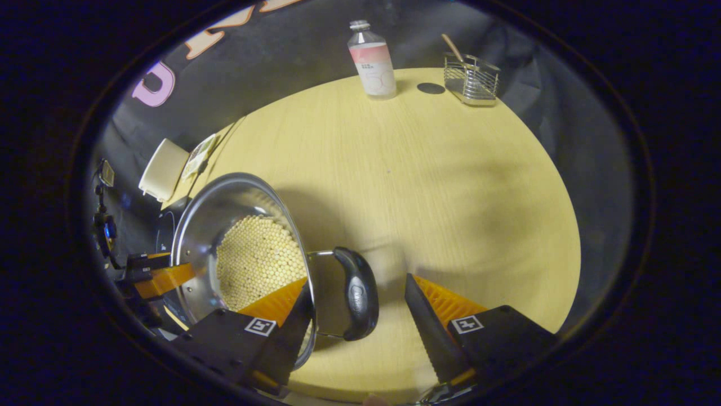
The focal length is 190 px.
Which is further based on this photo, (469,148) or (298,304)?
(469,148)

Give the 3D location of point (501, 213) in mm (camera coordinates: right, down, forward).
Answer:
(166, 9, 167)

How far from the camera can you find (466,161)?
20.2 cm

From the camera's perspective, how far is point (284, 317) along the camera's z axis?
80 millimetres

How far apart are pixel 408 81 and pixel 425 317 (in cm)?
44.9

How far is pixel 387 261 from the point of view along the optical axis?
17.9cm

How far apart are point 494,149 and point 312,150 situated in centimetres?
27.7

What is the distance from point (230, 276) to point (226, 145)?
1.221ft

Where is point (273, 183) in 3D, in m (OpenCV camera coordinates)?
(-0.135, -0.042, 0.252)

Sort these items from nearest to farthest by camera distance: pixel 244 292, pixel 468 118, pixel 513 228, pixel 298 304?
pixel 298 304 → pixel 513 228 → pixel 244 292 → pixel 468 118

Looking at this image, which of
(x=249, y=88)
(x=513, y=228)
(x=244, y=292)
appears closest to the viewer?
(x=513, y=228)

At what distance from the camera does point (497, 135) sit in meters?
0.21

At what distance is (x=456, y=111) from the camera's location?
238 millimetres

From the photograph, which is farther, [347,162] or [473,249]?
[347,162]

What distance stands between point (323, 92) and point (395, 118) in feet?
0.73

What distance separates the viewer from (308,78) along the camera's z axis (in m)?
0.33

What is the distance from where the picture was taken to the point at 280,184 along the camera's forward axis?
248 millimetres

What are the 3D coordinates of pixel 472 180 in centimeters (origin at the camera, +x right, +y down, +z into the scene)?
(13.7, -3.8, 19.1)

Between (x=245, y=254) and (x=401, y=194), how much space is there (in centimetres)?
23.5

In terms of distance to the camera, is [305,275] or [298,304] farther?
[305,275]

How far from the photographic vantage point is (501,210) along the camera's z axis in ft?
0.56

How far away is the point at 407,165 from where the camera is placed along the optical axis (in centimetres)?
21.6

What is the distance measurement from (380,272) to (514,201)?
19.4cm
